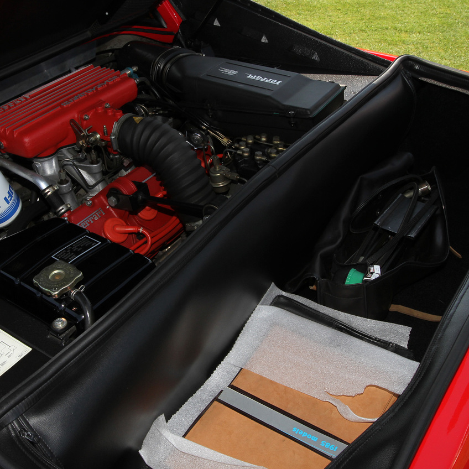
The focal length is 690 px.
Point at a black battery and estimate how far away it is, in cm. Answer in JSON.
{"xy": [67, 248], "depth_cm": 114.3}
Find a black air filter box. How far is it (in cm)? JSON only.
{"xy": [235, 90], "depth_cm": 147.6}
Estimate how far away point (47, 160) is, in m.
1.389
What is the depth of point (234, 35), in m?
1.829
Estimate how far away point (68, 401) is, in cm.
86.0
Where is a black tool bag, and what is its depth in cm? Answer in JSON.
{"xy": [380, 239], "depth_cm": 130.8}
